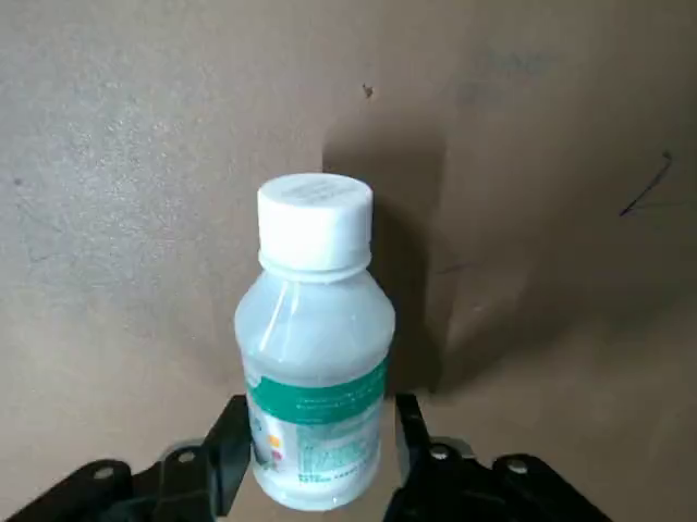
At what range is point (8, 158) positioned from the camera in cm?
13.2

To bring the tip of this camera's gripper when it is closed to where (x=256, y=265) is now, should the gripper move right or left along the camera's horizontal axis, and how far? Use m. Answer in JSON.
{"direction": "left", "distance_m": 0.023}

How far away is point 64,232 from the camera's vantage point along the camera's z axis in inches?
5.62

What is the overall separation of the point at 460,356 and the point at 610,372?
0.056 meters

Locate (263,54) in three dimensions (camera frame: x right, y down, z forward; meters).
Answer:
(-0.023, -0.056, 0.113)

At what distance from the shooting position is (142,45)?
114 mm

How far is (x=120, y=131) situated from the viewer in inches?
4.93

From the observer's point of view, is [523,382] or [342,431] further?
[523,382]

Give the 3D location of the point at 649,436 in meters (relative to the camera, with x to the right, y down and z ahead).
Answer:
(0.121, 0.070, 0.169)

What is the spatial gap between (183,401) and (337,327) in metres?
0.108

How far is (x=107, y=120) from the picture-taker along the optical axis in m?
0.124

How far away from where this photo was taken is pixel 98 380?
175 mm

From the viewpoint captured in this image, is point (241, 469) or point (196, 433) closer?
point (241, 469)

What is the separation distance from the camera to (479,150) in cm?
12.1

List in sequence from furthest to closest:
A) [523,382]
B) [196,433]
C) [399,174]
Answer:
[196,433]
[523,382]
[399,174]

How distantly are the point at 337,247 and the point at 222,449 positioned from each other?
6.5 cm

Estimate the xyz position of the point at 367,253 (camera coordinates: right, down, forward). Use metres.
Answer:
(0.005, -0.002, 0.109)

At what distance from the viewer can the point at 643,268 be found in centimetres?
13.4

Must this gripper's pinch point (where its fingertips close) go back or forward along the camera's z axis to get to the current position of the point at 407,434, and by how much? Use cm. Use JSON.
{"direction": "back", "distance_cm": 3.8}

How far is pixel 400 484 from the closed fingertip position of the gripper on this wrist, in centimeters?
6.9

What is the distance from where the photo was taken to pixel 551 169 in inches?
4.78

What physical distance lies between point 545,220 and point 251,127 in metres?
0.093

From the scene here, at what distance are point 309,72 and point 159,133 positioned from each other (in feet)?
0.160

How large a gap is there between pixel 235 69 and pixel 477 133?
0.227ft

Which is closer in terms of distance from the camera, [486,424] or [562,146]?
[562,146]

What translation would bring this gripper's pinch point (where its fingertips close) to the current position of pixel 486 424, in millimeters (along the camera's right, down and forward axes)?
(64, 12, 16)

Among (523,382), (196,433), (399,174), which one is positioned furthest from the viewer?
(196,433)
